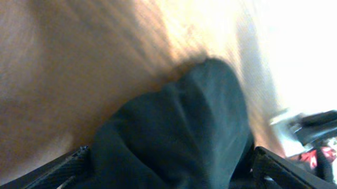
Prompt: Along the gripper's pointing direction, how far is the fingertip plane from the black cloth at [184, 137]? No need to be exact.
Response: 2 centimetres.

Prompt: Tell me whether the black cloth at [184, 137] is left or right of the end effector.
Response: Right.

